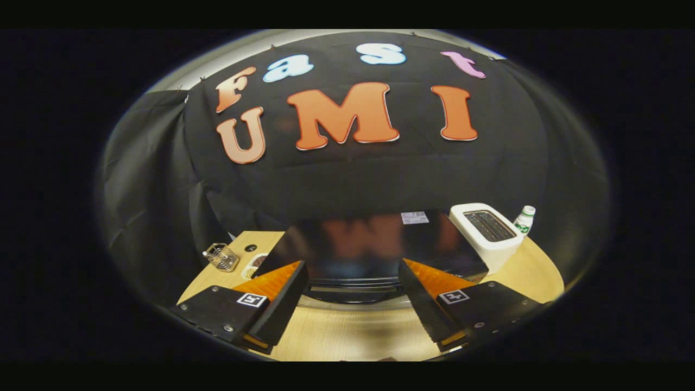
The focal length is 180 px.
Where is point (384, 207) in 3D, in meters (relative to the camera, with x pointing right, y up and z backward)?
(0.137, -0.024, -0.737)

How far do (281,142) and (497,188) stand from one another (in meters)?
0.975

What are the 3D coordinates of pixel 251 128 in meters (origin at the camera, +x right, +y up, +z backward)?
(-0.450, 0.376, -0.635)

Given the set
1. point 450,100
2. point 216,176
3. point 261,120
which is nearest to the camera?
point 450,100

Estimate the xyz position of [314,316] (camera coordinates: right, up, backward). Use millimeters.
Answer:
(-92, -317, -338)

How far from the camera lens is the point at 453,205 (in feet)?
2.242

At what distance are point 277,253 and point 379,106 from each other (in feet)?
1.991

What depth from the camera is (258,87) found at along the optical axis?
0.538 meters

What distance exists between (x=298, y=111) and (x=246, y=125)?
10.78 inches

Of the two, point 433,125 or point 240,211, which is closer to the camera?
point 433,125

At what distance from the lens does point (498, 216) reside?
1.303 ft

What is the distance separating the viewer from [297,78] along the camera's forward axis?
1.682 ft

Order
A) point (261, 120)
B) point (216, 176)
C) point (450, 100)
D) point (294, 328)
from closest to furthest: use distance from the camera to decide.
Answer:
point (294, 328) → point (450, 100) → point (261, 120) → point (216, 176)

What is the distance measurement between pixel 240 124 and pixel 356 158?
579mm

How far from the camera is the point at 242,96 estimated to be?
0.559 meters

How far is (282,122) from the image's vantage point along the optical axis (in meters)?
0.609

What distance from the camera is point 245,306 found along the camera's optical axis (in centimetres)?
6.7

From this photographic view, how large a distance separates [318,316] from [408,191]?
0.587 meters

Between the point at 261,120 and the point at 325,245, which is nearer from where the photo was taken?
the point at 325,245

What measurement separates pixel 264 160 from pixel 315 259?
0.605 meters

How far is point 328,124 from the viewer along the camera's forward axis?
593 millimetres

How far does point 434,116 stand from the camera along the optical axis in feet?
1.721

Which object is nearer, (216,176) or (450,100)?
(450,100)
